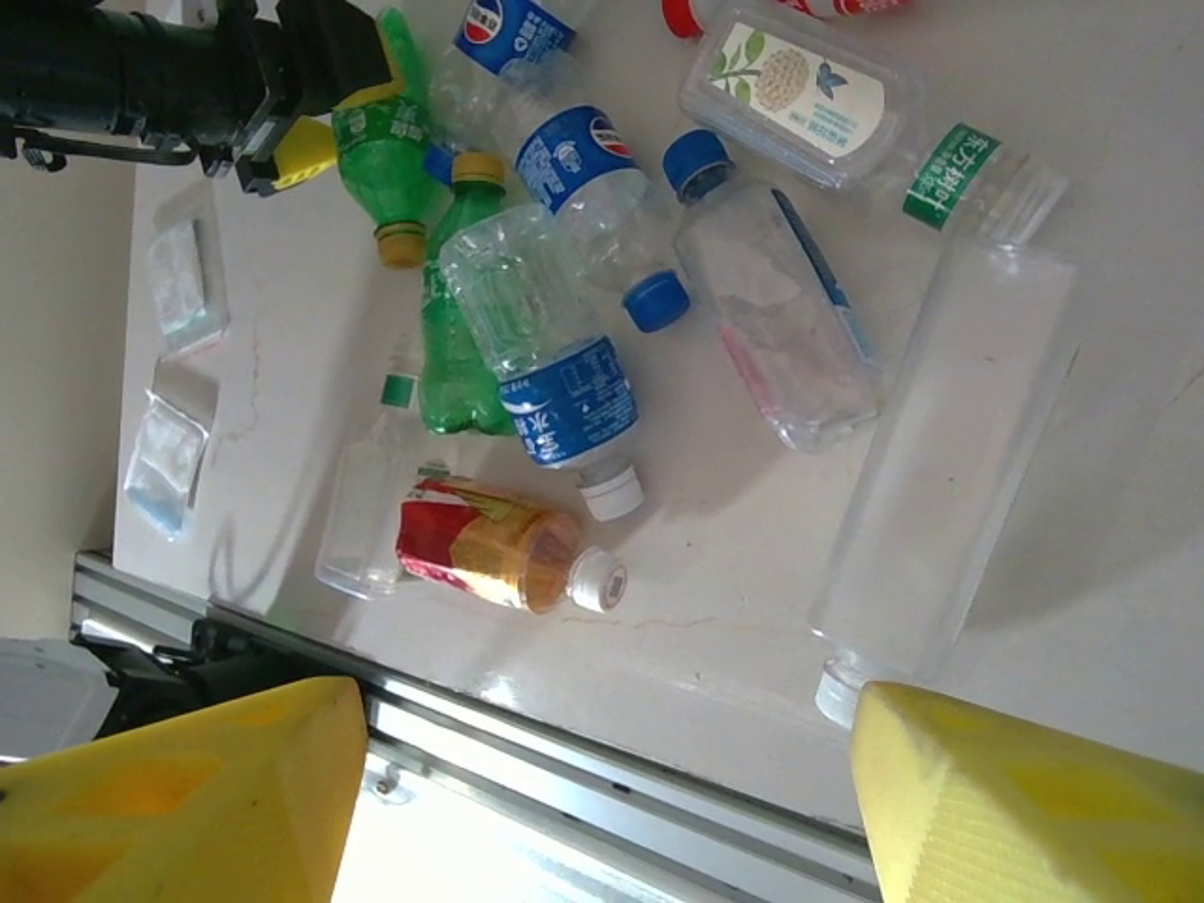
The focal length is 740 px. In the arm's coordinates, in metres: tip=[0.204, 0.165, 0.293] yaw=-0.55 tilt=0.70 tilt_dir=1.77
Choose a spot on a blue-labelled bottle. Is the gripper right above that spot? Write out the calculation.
Blue-labelled bottle: at (546, 347)
Spot straight below the gripper: (891, 550)
Error right in the image: about -0.155 m
Error up in the image: about 0.090 m
Image right, in the arm's axes = (cos(yaw), sin(yaw)) = (cos(-0.55), sin(-0.55)) = (0.853, -0.523)
Image up, in the arm's axes = (-sin(yaw), cos(yaw)) = (0.523, 0.853)
Move = error right * image right + error up * image up = -0.155 * (0.853, -0.523) + 0.090 * (0.523, 0.853) = (-0.085, 0.158) m
Target = tip + move = (0.204, 0.165) + (-0.085, 0.158) = (0.119, 0.323) m
Distance to move = sqrt((-0.085)^2 + 0.158^2) = 0.179 m
Lined up (within 0.02 m)? 0.179 >= 0.02, so no
